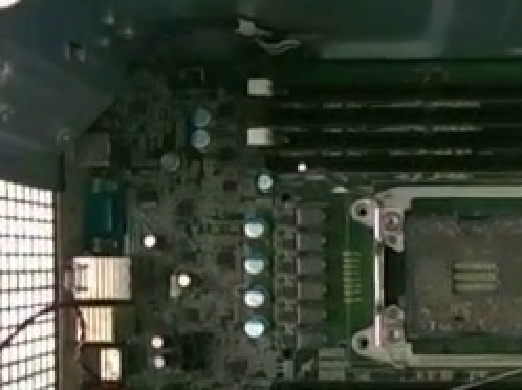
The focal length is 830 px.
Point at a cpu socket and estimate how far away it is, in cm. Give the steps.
Pixel: (481, 263)
Edges: (471, 185), (474, 365)
Span in pixels = sqrt((474 - 471)**2 + (365 - 185)**2) = 180 px
Actual span ~ 7.6 cm
Distance = focal length * actual span / span in pixels = 830 * 7.6 / 180 = 35.0 cm
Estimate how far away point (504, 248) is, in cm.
35.0
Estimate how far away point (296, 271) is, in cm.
35.4
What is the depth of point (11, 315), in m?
0.282
